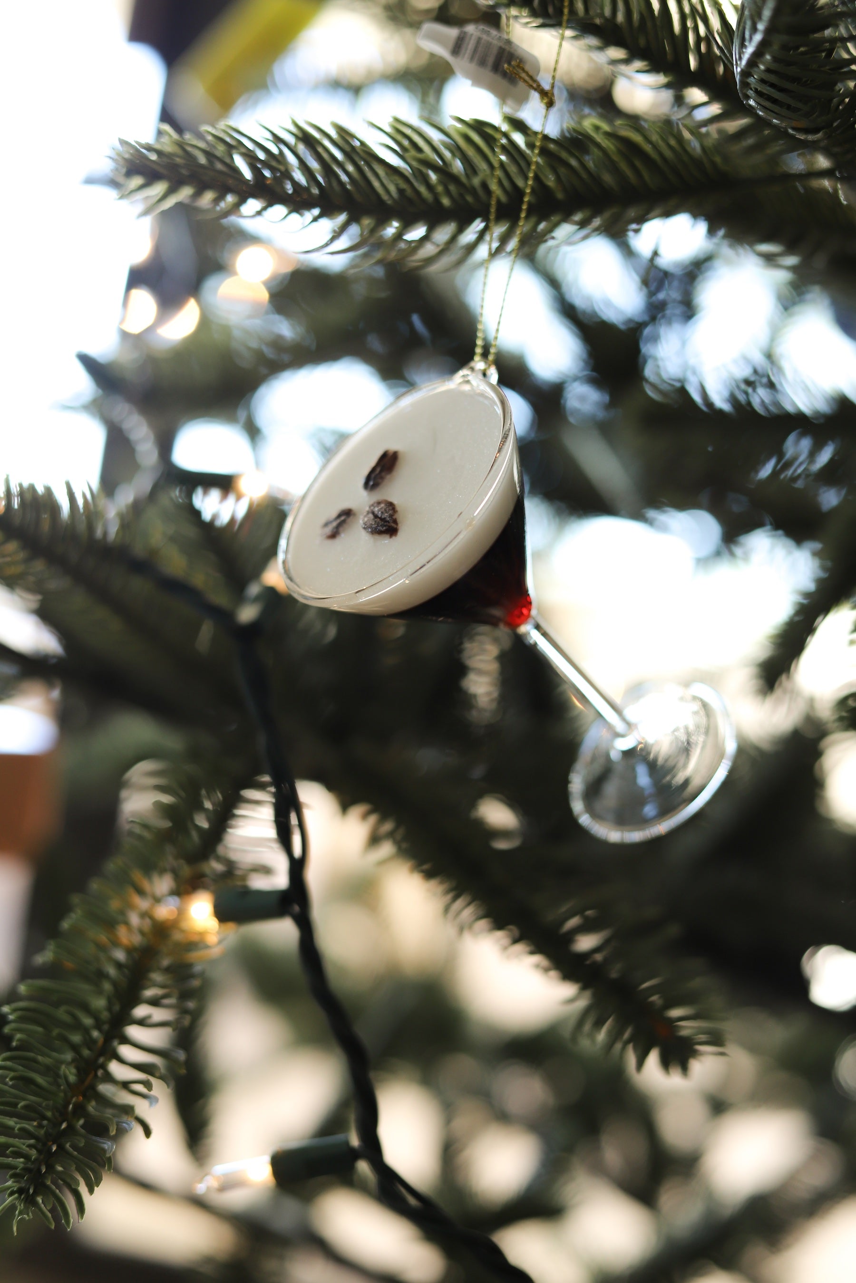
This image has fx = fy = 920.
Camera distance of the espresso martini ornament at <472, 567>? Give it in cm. The espresso martini ornament at <472, 567> appears at a camera distance of 18.8 cm.
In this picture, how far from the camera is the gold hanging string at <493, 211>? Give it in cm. In camera coordinates, the gold hanging string at <493, 211> has a depth of 17.9 cm.
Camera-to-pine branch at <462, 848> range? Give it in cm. The distance from the camera to the pine branch at <462, 848> is 21.0 cm.
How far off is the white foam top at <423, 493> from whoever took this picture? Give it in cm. The estimated depth of the white foam top at <423, 493> from the camera is 19.1 cm.
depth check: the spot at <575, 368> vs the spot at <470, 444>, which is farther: As for the spot at <575, 368> and the spot at <470, 444>, the farther away is the spot at <575, 368>.
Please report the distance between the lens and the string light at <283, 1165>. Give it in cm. The camera is separated from the string light at <283, 1165> by 18.6 cm.
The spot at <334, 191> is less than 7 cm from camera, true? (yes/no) No
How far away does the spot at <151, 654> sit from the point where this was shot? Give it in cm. Judging by eye, the spot at <151, 654> is 24.2 cm from the camera.
